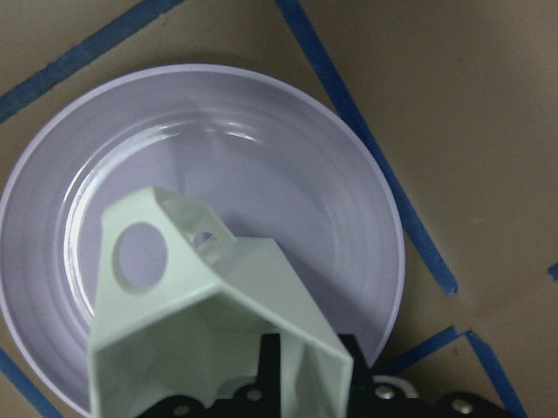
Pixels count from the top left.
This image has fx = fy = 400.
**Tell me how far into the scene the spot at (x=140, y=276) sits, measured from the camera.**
Its depth is about 22 centimeters.

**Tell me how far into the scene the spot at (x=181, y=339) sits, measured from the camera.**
Its depth is about 17 centimeters.

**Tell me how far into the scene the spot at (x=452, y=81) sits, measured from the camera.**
Its depth is about 21 centimeters.

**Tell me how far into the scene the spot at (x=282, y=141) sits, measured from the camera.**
Its depth is about 21 centimeters.

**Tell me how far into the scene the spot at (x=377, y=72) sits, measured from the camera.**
Its depth is about 21 centimeters.

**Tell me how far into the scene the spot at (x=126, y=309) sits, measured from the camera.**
Its depth is about 13 centimeters.

